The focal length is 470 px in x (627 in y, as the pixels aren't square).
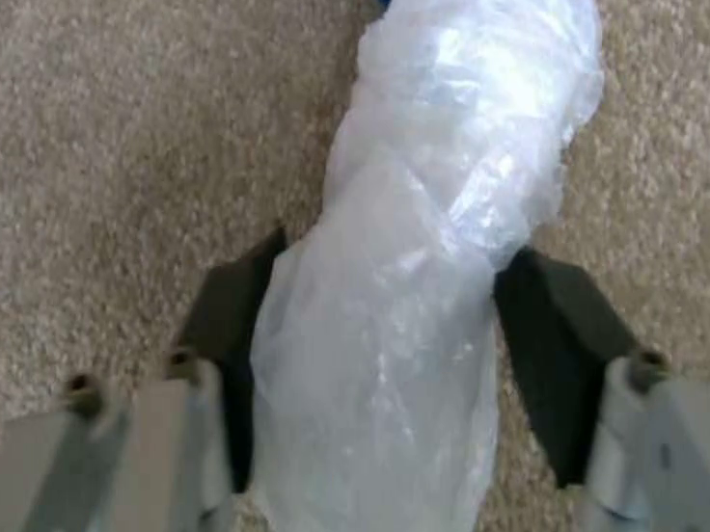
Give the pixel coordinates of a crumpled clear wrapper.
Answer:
[434,236]

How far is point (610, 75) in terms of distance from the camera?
16.0 centimetres

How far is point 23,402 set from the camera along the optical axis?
141 mm

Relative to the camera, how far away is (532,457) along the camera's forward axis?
5.34 inches

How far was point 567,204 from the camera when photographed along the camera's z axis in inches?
5.93
